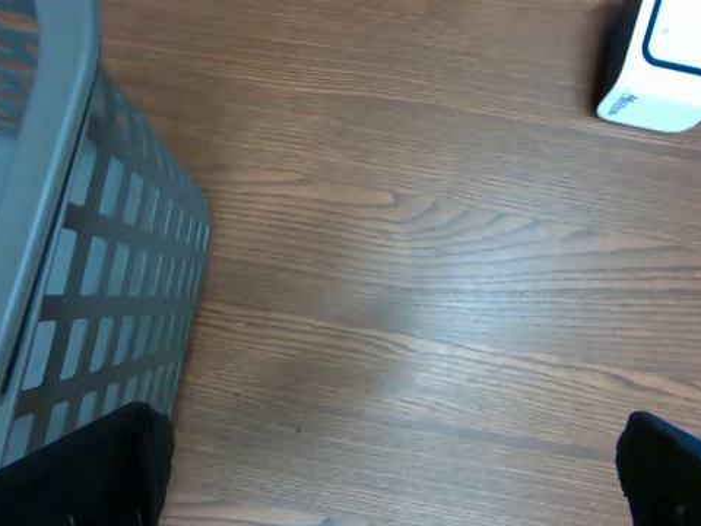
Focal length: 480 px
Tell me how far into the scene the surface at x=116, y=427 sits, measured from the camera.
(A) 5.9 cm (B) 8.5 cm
B
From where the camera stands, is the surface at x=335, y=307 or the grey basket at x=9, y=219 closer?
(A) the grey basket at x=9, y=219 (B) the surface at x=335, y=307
A
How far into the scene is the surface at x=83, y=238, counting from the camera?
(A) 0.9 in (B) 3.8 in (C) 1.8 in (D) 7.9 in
D
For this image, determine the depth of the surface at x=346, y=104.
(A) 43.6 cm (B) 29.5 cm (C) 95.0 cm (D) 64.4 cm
A
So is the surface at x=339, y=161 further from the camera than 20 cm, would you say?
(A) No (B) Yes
B
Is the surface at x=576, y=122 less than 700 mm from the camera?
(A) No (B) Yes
B
